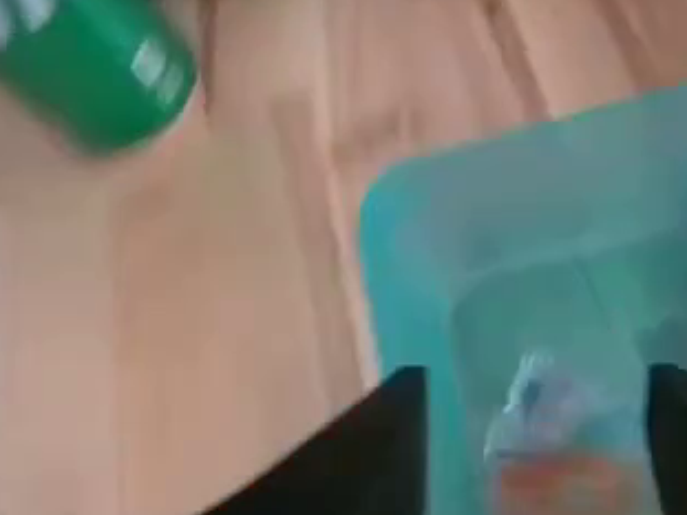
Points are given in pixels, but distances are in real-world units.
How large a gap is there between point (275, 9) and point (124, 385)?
0.17 meters

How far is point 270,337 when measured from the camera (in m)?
0.26

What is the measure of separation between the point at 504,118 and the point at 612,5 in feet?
0.21

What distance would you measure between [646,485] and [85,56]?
0.758 feet

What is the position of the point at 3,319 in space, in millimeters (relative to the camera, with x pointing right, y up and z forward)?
(-126, -24, 299)

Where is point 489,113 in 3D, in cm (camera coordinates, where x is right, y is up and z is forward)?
(5.6, 5.4, 26.6)

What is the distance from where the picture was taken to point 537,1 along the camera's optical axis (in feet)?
0.92

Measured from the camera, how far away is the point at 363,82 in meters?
0.29

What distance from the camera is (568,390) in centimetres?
21.4

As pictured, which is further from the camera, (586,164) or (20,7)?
(20,7)

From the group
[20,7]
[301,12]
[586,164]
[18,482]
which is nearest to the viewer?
[586,164]

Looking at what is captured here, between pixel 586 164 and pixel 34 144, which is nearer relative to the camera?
pixel 586 164

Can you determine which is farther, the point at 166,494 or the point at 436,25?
the point at 436,25

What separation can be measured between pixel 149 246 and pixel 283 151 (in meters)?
0.06

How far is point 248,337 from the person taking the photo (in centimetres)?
26.0

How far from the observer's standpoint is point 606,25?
266 millimetres

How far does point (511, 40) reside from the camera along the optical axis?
0.28m

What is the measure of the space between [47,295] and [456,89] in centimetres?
17.5

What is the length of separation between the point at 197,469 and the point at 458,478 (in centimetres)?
8.8

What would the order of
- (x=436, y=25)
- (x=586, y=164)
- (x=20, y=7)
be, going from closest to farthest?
(x=586, y=164), (x=20, y=7), (x=436, y=25)

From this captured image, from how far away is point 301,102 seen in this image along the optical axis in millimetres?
297

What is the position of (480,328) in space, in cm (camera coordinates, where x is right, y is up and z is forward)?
(4.5, -2.3, 23.1)

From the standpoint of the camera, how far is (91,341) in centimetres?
28.1
